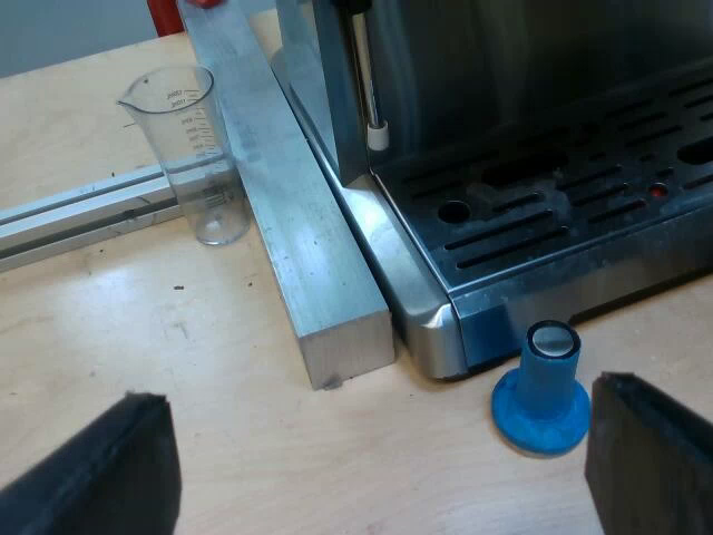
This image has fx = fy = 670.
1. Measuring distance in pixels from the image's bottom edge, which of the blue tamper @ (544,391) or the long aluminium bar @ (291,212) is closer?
the blue tamper
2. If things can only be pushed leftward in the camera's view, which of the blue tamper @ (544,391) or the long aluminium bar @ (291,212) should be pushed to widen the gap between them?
the long aluminium bar
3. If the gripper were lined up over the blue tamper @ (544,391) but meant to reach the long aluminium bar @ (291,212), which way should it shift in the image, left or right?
left
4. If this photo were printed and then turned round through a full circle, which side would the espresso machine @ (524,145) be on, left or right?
right
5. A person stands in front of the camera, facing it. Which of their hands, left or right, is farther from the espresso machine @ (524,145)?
right
